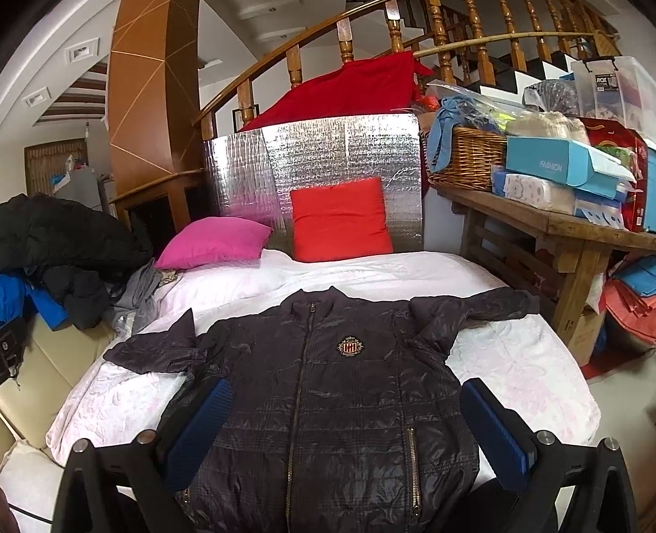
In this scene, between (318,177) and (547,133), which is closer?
(547,133)

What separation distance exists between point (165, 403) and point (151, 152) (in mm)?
1032

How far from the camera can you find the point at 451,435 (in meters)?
0.30

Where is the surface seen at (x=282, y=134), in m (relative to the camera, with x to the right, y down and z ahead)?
(-0.203, -0.587, 1.112)

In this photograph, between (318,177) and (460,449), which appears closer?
(460,449)

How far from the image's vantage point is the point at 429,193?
1196mm

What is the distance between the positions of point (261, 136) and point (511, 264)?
4.011 feet

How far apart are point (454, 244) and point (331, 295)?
875 mm

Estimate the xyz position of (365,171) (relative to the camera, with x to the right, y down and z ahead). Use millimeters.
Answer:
(163, -427, 1164)

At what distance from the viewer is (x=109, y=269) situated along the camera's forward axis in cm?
69.2

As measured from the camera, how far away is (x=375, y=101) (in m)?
1.03

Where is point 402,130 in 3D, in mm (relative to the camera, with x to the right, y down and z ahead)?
(313, -598, 1059)

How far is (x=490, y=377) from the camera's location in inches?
15.45

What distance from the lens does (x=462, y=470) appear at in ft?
0.82

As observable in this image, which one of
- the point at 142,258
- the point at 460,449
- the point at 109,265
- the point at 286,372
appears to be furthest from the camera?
the point at 142,258

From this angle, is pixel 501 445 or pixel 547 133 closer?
pixel 501 445

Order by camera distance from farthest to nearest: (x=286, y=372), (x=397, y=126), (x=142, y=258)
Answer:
1. (x=397, y=126)
2. (x=142, y=258)
3. (x=286, y=372)

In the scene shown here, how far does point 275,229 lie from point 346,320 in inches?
31.69

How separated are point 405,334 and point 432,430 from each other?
213 millimetres

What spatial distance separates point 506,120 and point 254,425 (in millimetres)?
1007

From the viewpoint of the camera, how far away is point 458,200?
946 millimetres

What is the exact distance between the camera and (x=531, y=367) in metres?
0.39

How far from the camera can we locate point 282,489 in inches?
10.32
